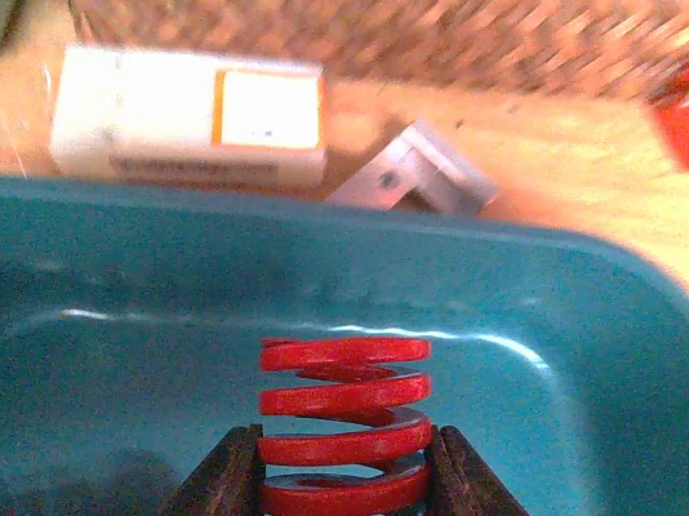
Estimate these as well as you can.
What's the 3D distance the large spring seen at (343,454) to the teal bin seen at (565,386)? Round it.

Around 14 centimeters

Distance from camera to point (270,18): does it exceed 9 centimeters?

Yes

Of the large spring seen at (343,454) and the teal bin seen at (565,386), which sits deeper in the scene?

The teal bin

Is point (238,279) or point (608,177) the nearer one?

Point (238,279)

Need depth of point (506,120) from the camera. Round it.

Around 24 centimeters

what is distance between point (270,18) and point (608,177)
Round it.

Around 17 centimeters

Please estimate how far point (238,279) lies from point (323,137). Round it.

Around 7 centimeters

